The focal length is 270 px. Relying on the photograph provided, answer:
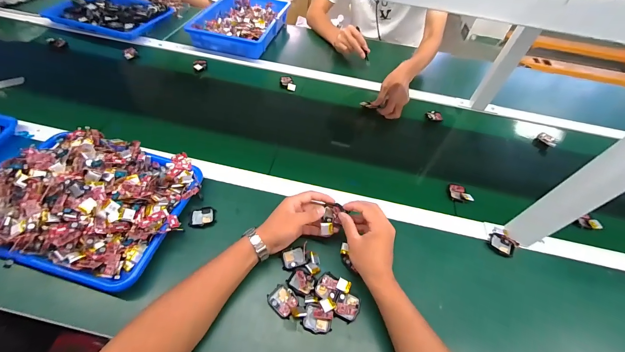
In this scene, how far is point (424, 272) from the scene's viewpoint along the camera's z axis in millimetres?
512

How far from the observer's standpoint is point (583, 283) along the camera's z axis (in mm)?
498

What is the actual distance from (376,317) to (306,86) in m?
0.724

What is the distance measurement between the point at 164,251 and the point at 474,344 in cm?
53.2

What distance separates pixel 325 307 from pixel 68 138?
57.2 centimetres

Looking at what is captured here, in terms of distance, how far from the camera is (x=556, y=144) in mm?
701

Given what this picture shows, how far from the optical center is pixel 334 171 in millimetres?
647

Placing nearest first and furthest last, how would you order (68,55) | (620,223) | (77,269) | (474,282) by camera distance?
(77,269) → (474,282) → (620,223) → (68,55)

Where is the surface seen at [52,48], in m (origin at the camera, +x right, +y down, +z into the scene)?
(-0.724, -0.356, 0.763)

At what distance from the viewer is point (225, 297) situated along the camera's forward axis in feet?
1.346

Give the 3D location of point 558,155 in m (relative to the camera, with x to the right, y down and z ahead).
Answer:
(0.615, -0.052, 0.684)

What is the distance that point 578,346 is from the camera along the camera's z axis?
426 millimetres

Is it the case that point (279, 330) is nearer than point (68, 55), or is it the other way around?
point (279, 330)

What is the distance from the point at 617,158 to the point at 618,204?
136.5cm

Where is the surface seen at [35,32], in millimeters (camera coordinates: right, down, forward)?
(-976, -504, 963)

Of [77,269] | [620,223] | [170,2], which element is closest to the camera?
[77,269]

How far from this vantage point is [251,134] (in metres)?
0.802

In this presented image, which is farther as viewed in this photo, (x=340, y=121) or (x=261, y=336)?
(x=340, y=121)

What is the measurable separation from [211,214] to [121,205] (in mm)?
143

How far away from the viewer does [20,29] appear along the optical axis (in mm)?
928

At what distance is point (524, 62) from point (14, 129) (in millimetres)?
2887

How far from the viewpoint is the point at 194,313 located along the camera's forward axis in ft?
1.234

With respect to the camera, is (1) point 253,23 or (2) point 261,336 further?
(1) point 253,23
